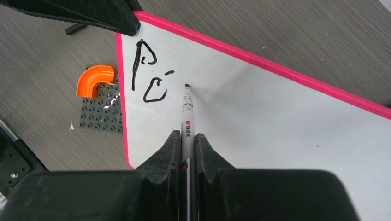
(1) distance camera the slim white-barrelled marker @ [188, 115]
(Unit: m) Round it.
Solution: 0.15
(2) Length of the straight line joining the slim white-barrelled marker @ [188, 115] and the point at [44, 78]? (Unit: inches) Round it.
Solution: 16
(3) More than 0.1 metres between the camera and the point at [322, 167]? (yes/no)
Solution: yes
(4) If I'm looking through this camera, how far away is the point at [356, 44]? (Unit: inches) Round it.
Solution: 15
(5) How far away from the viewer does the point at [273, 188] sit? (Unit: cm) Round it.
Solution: 3
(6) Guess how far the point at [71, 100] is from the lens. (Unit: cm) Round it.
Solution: 41
